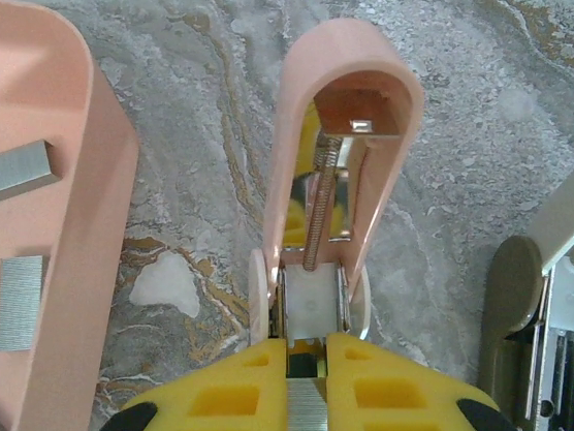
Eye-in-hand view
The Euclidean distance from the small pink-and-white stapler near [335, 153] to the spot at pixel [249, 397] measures five centimetres.
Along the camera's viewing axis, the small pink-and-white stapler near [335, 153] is seven centimetres out.
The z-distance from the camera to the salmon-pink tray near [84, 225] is nine centimetres.
